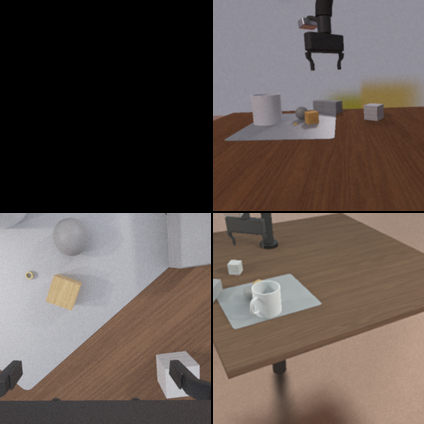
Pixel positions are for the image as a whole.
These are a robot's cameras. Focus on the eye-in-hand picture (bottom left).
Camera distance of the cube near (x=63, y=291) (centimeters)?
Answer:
25.3 cm.
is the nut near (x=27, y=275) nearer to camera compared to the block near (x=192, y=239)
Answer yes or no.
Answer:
No.
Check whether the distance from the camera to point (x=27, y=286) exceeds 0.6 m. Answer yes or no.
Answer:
No.
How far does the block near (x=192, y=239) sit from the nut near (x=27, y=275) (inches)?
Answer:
8.1 in.
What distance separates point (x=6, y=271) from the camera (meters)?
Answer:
0.277 m.
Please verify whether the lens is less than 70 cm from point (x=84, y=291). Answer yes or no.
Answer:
Yes.
